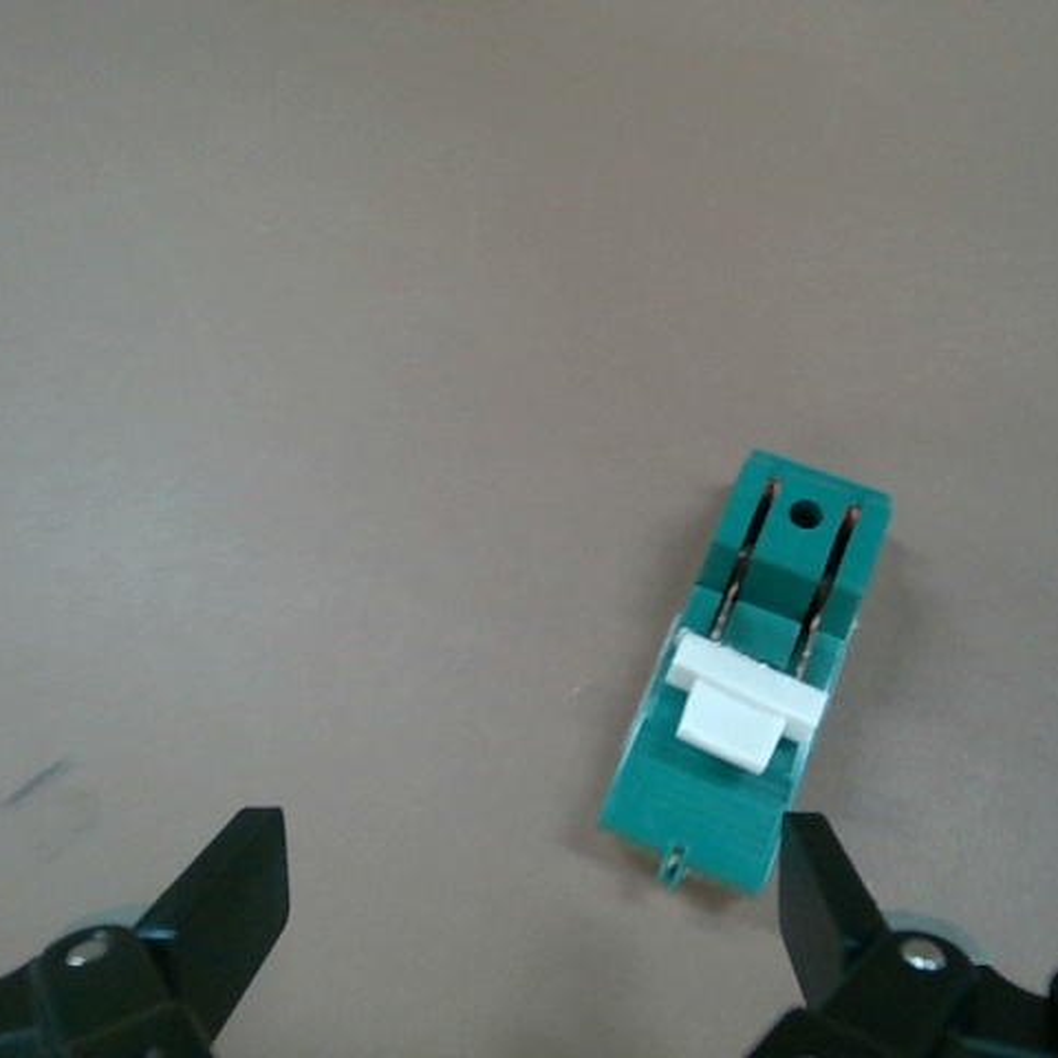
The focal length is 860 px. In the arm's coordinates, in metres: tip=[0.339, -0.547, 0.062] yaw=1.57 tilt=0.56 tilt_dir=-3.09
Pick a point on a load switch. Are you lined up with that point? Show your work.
Load switch: at (757, 675)
Spot straight below the gripper: (561, 893)
Offset right in the picture ~ 0.051 m
Offset up in the picture ~ 0.044 m
Picture right, in the arm's axes = (cos(yaw), sin(yaw)) = (cos(1.57), sin(1.57)) = (0.001, 1.000)
Picture up, in the arm's axes = (-sin(yaw), cos(yaw)) = (-1.000, 0.001)
Move = offset right * picture right + offset up * picture up = 0.051 * (0.001, 1.000) + 0.044 * (-1.000, 0.001) = (-0.044, 0.051) m
Goal = tip + move = (0.339, -0.547) + (-0.044, 0.051) = (0.295, -0.496) m
Length of the move = sqrt((-0.044)**2 + 0.051**2) = 0.067 m
Lined up (within 0.02 m)? 0.067 >= 0.02, so no
